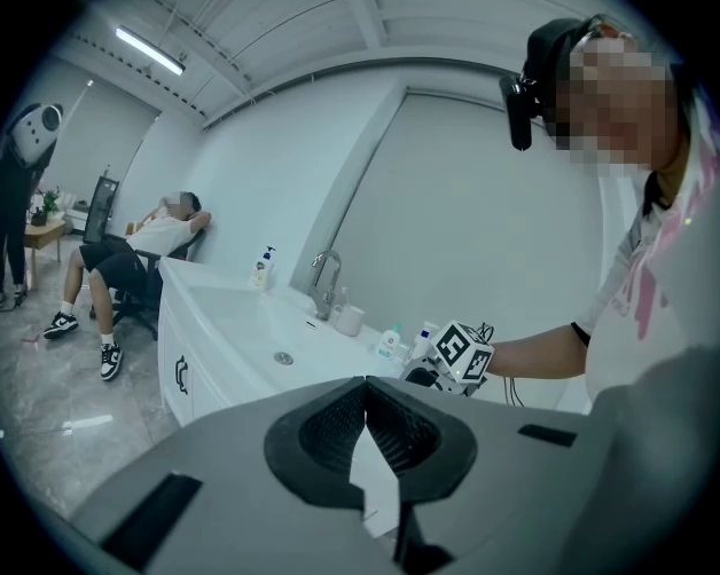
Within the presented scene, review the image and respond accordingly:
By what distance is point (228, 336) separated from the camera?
466 mm

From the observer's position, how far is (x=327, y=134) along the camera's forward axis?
858mm

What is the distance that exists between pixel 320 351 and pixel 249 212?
3.411 ft

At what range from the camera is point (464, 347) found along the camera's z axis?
0.23 metres

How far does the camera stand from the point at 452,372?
0.23 m

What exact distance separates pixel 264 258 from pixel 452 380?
2.551 feet

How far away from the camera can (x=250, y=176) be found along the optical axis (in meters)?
1.07

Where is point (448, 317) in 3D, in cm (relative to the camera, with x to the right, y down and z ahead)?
(40.8, 13.9, 73.7)

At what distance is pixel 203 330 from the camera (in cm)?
25.6

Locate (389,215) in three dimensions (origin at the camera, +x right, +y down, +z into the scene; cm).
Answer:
(15.4, -38.0, 87.2)

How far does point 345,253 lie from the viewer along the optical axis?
3.052 feet

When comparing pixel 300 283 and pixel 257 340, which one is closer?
pixel 257 340

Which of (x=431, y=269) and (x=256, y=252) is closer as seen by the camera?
(x=431, y=269)

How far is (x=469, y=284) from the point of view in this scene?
719 millimetres

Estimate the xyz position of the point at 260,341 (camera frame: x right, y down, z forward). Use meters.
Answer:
(-0.344, 0.188, 0.539)

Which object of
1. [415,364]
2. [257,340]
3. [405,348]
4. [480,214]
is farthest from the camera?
[480,214]

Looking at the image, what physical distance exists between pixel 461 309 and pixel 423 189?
64.9cm

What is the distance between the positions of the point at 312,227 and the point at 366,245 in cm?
28.9

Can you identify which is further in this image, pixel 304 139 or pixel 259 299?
pixel 304 139

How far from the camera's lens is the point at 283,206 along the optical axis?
2.905ft

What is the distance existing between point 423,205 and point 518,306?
26.81 inches

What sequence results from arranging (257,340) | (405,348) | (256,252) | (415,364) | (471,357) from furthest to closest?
(256,252) → (405,348) → (257,340) → (415,364) → (471,357)

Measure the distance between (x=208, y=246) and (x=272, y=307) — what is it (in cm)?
113.6
